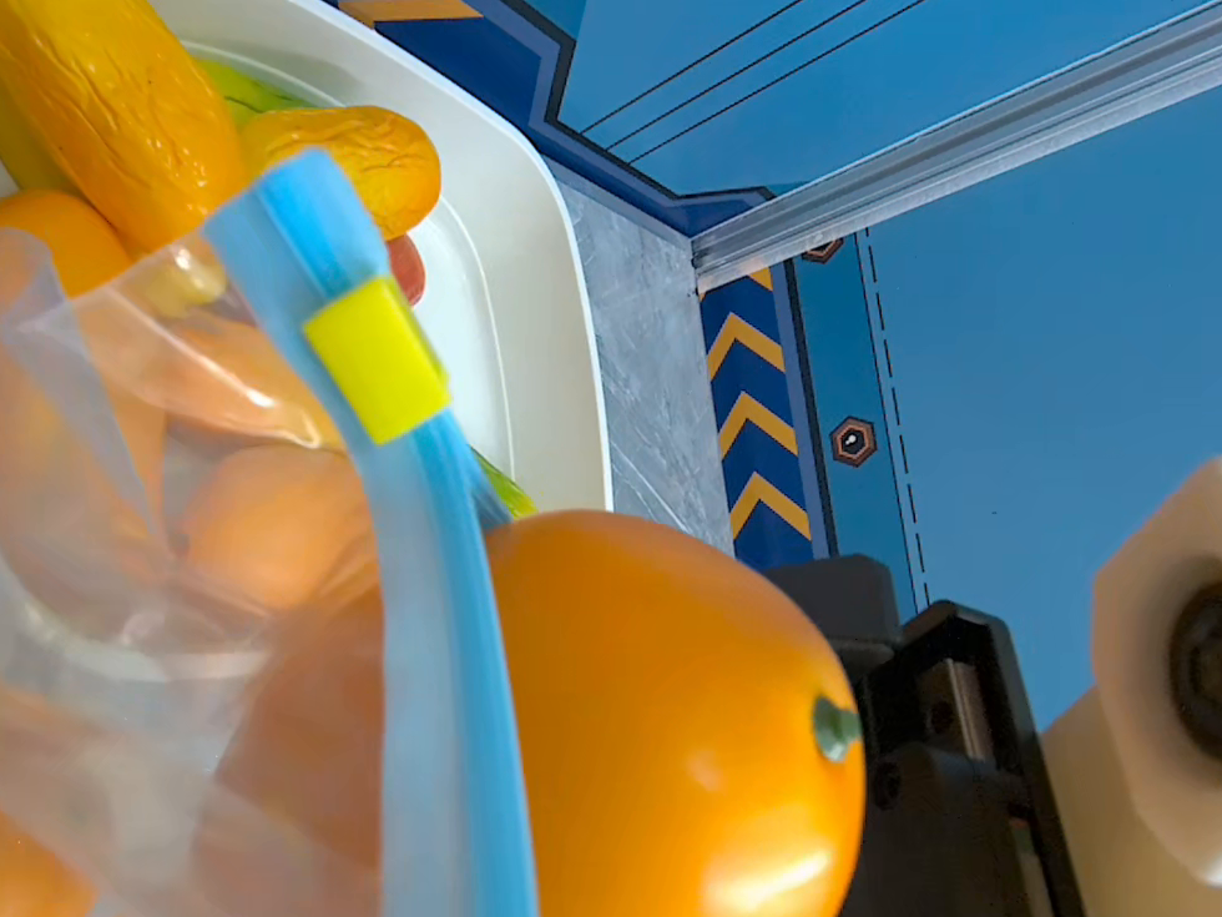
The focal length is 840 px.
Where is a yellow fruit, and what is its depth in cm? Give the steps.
Pixel: (127, 114)
Endpoints: (25, 116), (156, 14)
Size in the image = sqrt((156 - 25)**2 + (116 - 14)**2) = 166 px
Real size ~ 5.6 cm
Distance = focal length * real size / size in the image = 840 * 5.6 / 166 = 28.3 cm
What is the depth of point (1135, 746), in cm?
10.0
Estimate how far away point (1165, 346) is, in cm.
67.8
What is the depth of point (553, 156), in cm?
70.9
